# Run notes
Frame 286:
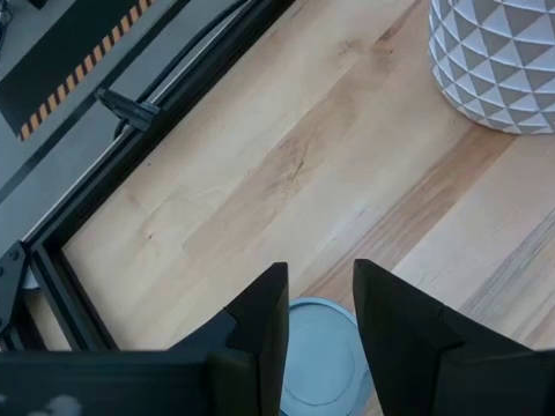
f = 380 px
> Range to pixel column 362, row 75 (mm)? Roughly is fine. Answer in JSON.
{"answer_mm": 301}
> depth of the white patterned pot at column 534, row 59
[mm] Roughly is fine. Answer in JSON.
{"answer_mm": 176}
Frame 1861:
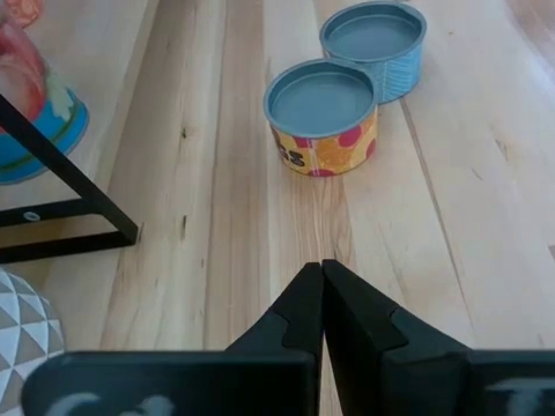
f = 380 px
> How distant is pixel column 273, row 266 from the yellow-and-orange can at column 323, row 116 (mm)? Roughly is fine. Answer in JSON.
{"answer_mm": 87}
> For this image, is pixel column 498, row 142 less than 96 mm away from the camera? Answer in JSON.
{"answer": false}
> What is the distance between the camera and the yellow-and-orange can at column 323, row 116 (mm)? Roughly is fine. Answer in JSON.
{"answer_mm": 208}
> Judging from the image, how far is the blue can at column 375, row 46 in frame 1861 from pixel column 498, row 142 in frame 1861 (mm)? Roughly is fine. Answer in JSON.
{"answer_mm": 94}
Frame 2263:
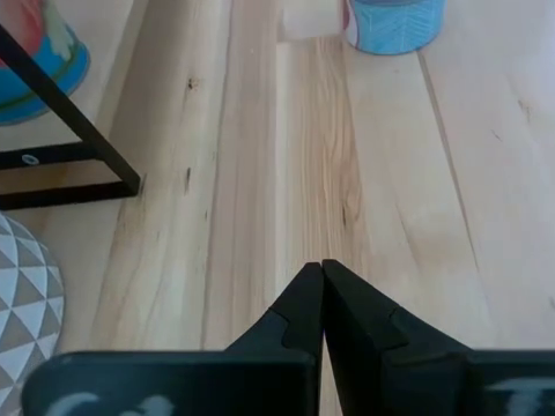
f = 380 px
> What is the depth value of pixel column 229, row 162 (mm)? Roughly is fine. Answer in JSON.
{"answer_mm": 213}
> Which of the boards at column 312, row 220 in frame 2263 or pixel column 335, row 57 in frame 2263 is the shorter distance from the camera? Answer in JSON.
{"answer": "boards at column 312, row 220 in frame 2263"}
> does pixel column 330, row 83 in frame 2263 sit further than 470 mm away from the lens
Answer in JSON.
{"answer": false}
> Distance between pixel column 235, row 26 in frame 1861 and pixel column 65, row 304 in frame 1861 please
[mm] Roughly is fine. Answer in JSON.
{"answer_mm": 261}
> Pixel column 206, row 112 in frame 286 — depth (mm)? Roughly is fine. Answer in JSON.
{"answer_mm": 348}
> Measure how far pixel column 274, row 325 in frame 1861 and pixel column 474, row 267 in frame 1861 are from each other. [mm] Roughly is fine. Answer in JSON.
{"answer_mm": 140}
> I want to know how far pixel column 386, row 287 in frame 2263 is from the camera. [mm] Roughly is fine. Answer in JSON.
{"answer_mm": 161}
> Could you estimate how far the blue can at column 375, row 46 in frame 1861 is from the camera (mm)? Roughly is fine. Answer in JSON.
{"answer_mm": 234}
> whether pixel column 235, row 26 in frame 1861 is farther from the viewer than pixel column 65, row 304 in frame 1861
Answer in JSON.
{"answer": true}
